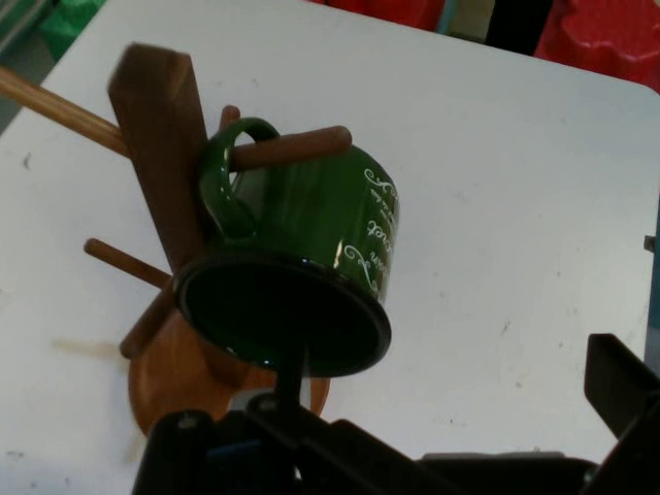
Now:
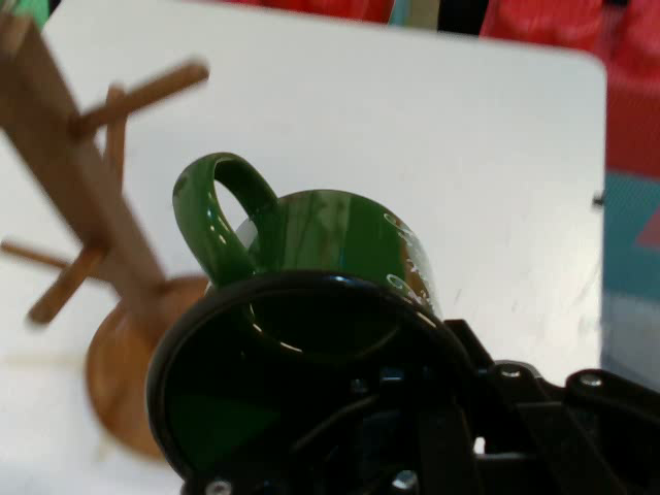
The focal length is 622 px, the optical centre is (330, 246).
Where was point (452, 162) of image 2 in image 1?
[506, 189]
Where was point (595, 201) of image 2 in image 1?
[647, 245]
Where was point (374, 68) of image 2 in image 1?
[433, 83]
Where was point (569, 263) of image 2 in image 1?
[618, 306]
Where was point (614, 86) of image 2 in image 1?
out of view
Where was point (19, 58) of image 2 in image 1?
[174, 103]
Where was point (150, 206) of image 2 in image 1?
hidden
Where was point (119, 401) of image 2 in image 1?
[162, 403]
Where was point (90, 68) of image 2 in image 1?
hidden
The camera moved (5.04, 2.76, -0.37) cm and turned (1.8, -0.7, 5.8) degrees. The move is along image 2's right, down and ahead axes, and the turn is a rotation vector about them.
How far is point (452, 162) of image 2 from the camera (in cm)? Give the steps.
Same point in image 1: (506, 189)
Lens distortion: small
Corrected for the turn = (506, 189) rotated by (-1.8, 0.7, -5.8) degrees = (508, 191)
Parallax in x = 508 - 452 = 56 px
Pixels from centre = 508 - 330 = 178 px
Depth = (focal length * move right - pixels from centre * move ahead) / parallax = (622 * 5.04 - 178 * (-0.37)) / 56 = (3134.88 - (-65.86)) / 56 = 3200.74 / 56 = 57.2 cm
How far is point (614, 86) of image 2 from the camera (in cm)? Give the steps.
Same point in image 1: out of view, so can't triangulate
Estimated depth ~ 77.1 cm
